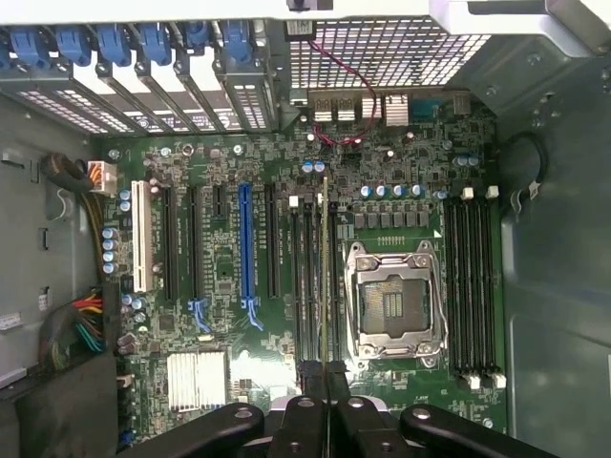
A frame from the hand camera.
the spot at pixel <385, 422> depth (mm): 100
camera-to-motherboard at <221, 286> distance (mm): 300
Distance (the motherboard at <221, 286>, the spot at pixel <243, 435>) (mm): 213
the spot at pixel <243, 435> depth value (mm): 94
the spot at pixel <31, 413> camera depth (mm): 191
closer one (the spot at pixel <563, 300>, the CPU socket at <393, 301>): spot at pixel <563, 300>
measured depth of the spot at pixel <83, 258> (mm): 282
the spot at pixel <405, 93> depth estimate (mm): 276
